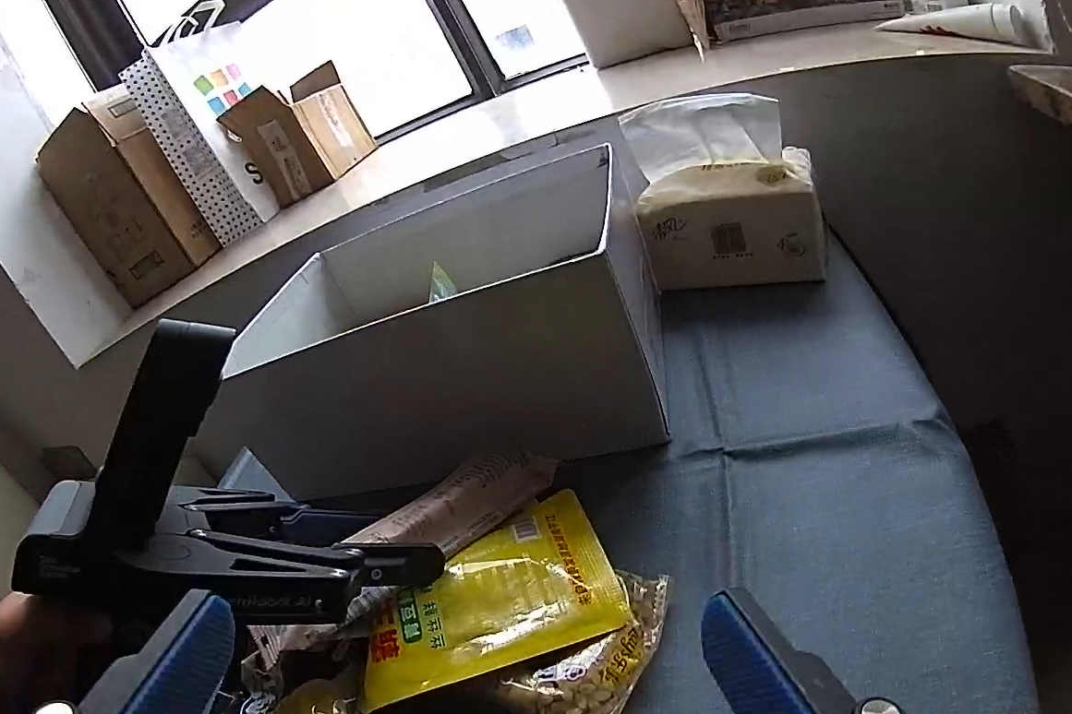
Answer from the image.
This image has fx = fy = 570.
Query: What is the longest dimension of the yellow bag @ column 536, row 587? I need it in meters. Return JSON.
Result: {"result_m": 0.112}
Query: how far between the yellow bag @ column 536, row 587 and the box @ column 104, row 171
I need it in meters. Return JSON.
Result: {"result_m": 1.001}
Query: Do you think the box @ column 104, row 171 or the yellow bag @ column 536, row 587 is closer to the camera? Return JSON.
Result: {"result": "yellow bag"}
